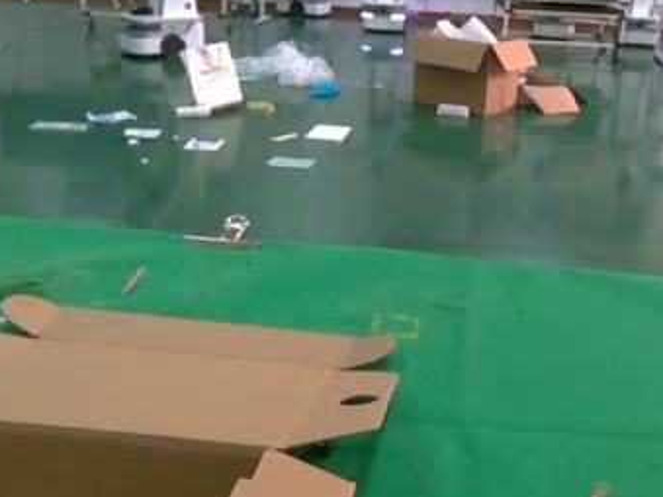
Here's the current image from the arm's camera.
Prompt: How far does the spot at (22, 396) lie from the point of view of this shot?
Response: 0.47 m.

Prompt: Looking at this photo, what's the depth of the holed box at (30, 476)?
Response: 0.43 m.

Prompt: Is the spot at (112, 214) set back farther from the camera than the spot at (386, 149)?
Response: Nope.

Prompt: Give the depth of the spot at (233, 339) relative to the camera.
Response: 0.60 m.

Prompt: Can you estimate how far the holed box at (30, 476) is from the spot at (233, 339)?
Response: 0.20 m.

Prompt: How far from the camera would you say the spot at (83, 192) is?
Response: 3.05 m.

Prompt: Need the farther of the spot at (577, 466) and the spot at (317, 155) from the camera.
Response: The spot at (317, 155).

